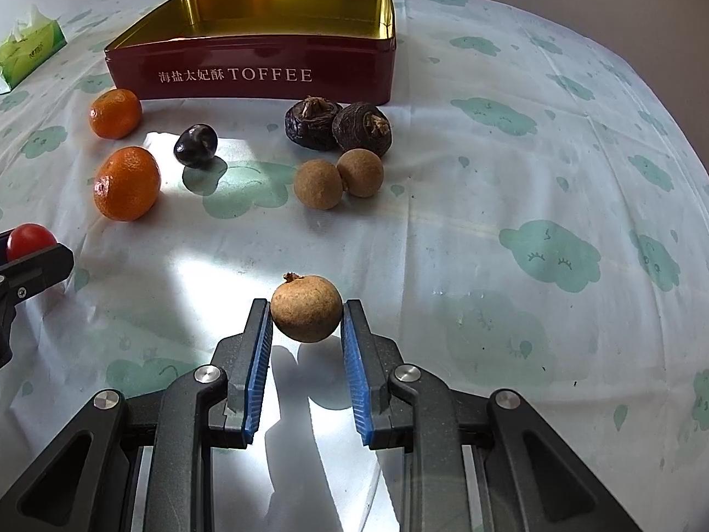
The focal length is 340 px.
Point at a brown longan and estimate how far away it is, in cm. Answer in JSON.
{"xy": [306, 308], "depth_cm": 10.9}
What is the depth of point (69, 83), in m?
0.296
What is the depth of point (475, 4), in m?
0.388
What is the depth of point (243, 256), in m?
0.158
